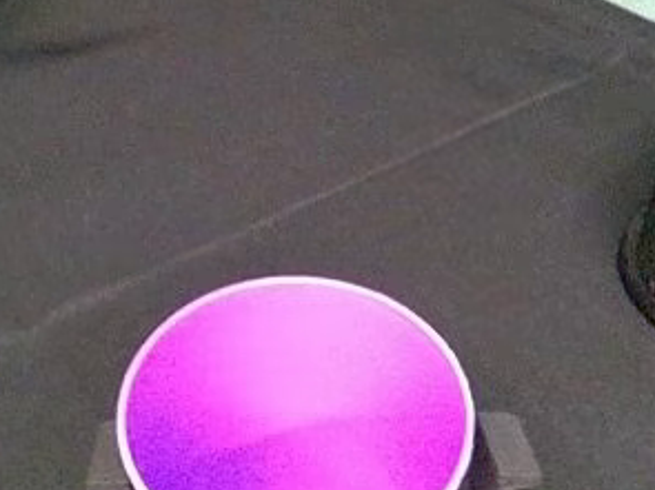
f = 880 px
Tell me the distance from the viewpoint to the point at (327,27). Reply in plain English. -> The camera sees the point at (327,27) at a depth of 44.1 cm.
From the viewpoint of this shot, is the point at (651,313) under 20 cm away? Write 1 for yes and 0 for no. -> 0
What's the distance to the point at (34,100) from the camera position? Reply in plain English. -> The distance between the lens and the point at (34,100) is 38.2 cm.
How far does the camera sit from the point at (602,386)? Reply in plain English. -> Along the camera's viewing axis, the point at (602,386) is 27.3 cm out.
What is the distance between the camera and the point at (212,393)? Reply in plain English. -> The point at (212,393) appears at a camera distance of 16.9 cm.
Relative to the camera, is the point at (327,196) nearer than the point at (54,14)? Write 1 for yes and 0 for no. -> 1
